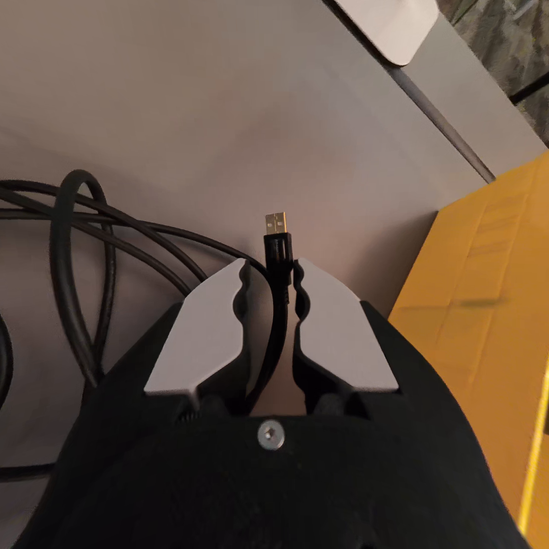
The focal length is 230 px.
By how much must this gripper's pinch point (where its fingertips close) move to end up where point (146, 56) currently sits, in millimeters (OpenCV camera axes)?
(-86, -142, 12)

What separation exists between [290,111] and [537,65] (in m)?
3.84

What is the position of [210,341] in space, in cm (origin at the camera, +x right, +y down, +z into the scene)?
(-2.1, 2.2, 7.7)

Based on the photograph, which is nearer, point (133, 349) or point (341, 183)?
point (133, 349)

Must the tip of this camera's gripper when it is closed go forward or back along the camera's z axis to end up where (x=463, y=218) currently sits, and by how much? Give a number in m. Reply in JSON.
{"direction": "forward", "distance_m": 0.052}

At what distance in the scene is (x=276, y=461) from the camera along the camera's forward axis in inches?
1.81

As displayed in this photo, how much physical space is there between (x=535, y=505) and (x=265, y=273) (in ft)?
0.97

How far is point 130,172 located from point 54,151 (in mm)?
38

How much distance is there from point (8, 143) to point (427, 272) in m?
0.28

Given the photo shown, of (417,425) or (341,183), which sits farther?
(341,183)

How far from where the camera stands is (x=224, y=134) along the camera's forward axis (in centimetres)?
16.9

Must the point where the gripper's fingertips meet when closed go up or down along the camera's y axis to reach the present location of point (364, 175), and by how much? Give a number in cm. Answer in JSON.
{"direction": "up", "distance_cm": 8.4}

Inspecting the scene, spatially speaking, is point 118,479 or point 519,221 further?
point 519,221

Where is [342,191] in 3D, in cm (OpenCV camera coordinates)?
(5.9, -7.2, 20.1)

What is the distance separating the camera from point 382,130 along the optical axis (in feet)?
0.76

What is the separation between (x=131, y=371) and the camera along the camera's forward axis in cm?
6.8

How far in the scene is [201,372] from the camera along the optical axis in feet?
0.22

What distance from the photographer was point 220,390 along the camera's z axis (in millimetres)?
69

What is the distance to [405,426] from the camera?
55mm

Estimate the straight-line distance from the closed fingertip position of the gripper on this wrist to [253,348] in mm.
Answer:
58

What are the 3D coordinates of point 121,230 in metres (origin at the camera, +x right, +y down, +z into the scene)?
(-0.090, -0.026, 0.136)

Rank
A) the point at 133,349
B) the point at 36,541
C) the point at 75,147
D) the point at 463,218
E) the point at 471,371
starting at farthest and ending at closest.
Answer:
the point at 463,218, the point at 75,147, the point at 471,371, the point at 133,349, the point at 36,541

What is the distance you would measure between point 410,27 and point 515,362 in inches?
14.66

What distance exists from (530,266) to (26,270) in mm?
262

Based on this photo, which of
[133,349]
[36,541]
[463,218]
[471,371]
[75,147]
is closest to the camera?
[36,541]

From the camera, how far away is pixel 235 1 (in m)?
0.19

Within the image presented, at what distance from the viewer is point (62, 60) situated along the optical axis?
0.14 metres
